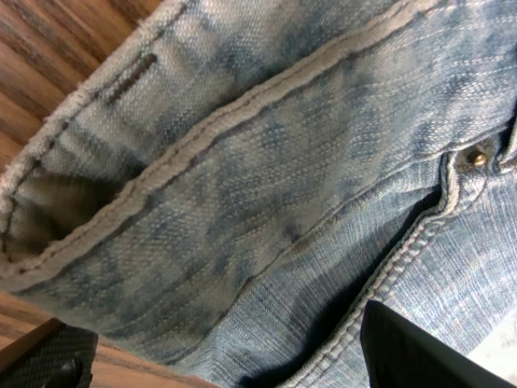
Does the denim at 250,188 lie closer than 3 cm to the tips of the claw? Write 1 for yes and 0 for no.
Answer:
0
